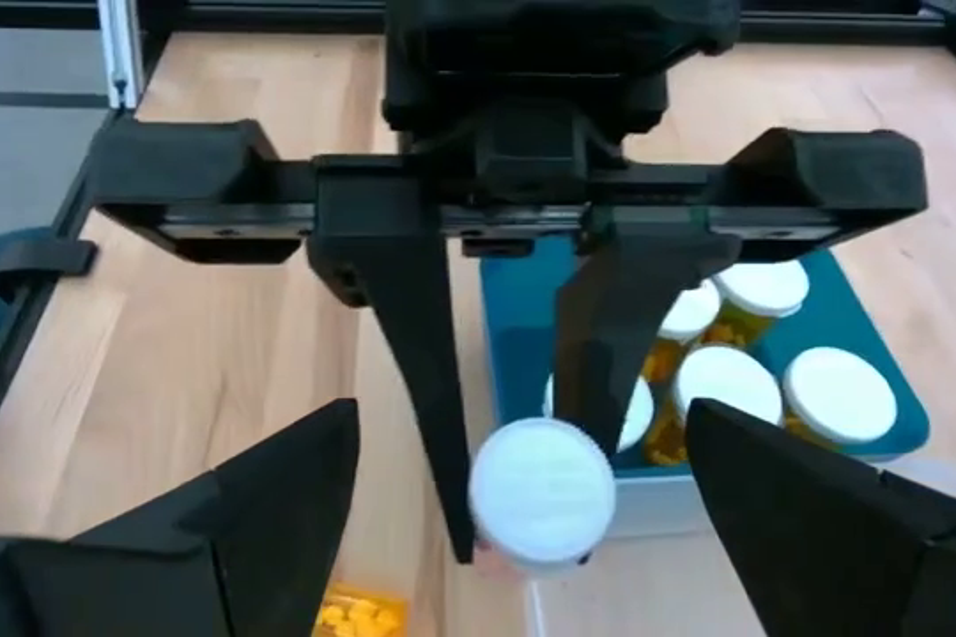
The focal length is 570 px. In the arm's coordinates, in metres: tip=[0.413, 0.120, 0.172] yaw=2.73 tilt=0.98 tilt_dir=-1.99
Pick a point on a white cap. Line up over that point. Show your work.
White cap: pixel (836, 388)
Spot straight below the gripper: (521, 418)
Gap right in the image ~ 0.151 m
Gap up in the image ~ 0.071 m
Image right, in the arm's axes = (cos(yaw), sin(yaw)) = (cos(2.73), sin(2.73)) = (-0.916, 0.400)
Image up, in the arm's axes = (-sin(yaw), cos(yaw)) = (-0.400, -0.916)
Move = gap right * image right + gap up * image up = 0.151 * (-0.916, 0.400) + 0.071 * (-0.400, -0.916) = (-0.167, -0.005) m
New position = tip + move = (0.413, 0.120) + (-0.167, -0.005) = (0.246, 0.115) m
Distance to move = sqrt((-0.167)**2 + (-0.005)**2) = 0.167 m
Already lined up (within 0.02 m)? 0.167 >= 0.02, so no
